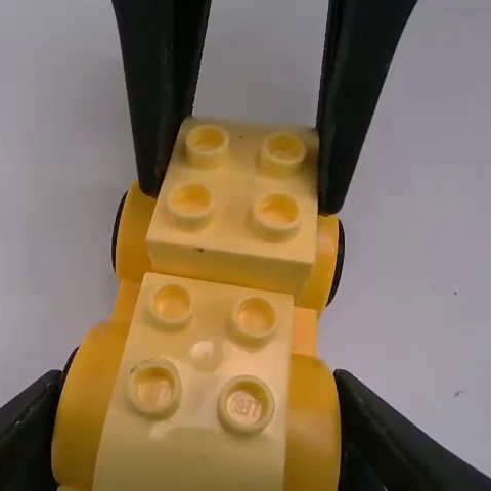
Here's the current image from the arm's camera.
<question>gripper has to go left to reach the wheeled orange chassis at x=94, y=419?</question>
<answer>yes</answer>
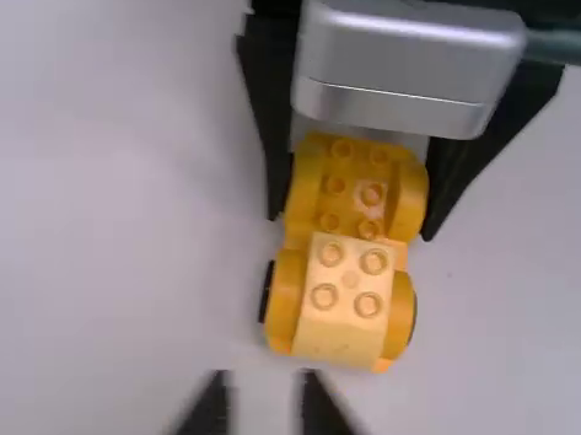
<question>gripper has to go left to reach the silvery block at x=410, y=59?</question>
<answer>no</answer>
